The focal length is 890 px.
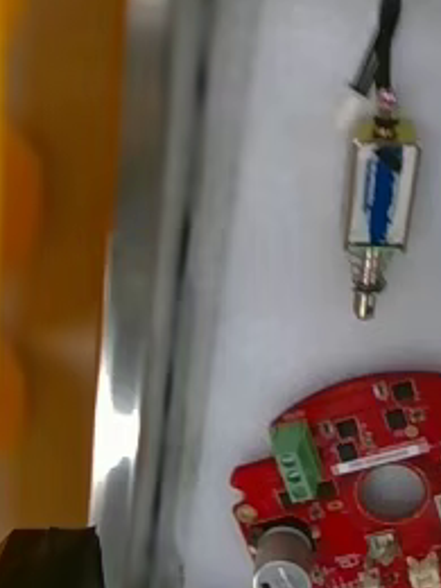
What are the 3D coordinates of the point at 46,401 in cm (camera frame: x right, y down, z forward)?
(-4.8, 2.9, 26.1)

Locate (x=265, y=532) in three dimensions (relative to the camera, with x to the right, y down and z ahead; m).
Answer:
(0.014, 0.067, 0.271)

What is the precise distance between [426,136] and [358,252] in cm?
3.3

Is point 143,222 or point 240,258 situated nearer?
point 143,222

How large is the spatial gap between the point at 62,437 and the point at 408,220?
0.395 feet

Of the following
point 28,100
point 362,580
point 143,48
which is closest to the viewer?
point 143,48

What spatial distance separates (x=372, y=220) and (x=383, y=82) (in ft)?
0.108

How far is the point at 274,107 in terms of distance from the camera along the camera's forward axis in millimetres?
211

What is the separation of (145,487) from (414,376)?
0.263 ft

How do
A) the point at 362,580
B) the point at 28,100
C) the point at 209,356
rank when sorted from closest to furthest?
1. the point at 28,100
2. the point at 209,356
3. the point at 362,580

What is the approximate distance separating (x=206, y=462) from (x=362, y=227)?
0.307ft

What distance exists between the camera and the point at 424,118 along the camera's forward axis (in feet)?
0.690

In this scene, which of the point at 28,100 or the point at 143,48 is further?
the point at 28,100

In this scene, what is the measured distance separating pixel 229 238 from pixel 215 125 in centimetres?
3.1

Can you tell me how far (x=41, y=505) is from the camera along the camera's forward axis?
0.924ft

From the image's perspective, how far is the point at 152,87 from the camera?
0.608 ft

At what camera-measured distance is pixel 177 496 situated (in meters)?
0.274

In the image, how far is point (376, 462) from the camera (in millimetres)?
258

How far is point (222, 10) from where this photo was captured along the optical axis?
0.648 ft

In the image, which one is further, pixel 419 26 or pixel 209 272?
pixel 209 272

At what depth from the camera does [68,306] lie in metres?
0.245

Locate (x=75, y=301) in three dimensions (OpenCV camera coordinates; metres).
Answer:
(-0.038, 0.001, 0.244)

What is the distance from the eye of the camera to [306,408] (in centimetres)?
25.4
